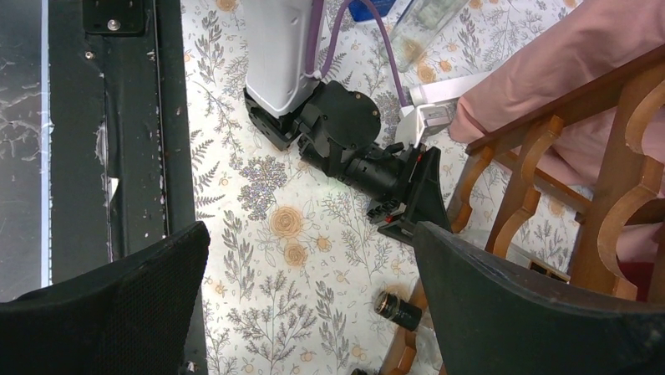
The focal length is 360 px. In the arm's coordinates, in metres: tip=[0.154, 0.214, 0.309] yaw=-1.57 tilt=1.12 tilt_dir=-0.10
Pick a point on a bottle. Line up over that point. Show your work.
Bottle: at (395, 310)
Spot straight below the gripper: (263, 257)
Gap right in the picture ≈ 0.151 m
Gap up in the picture ≈ -0.061 m
Picture right, in the arm's axes = (cos(yaw), sin(yaw)) = (cos(-1.57), sin(-1.57)) = (0.001, -1.000)
Picture up, in the arm's axes = (-sin(yaw), cos(yaw)) = (1.000, 0.001)
Move = gap right × picture right + gap up × picture up = 0.151 × (0.001, -1.000) + (-0.061) × (1.000, 0.001) = (-0.061, -0.151) m
Target = tip + move = (0.154, 0.214) + (-0.061, -0.151) = (0.093, 0.063) m
Length of the move = √((-0.061)² + (-0.151)²) = 0.163 m
Lined up before moving (within 0.02 m)? 0.163 ≥ 0.02, so no
